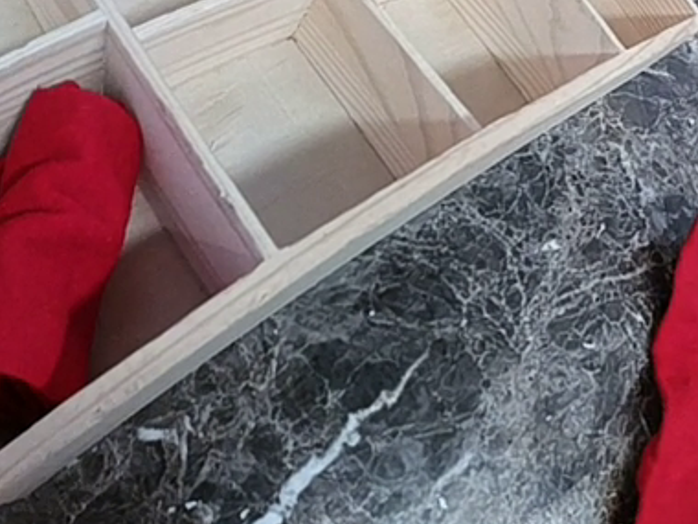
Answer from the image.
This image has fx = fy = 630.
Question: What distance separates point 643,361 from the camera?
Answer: Close to 23.1 cm.

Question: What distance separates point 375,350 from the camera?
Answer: Close to 19.3 cm.

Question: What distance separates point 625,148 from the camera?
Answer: Close to 26.5 cm.

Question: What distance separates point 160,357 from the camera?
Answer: Close to 11.9 cm.

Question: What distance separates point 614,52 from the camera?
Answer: Close to 20.3 cm.

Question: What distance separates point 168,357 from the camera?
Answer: Close to 11.9 cm.

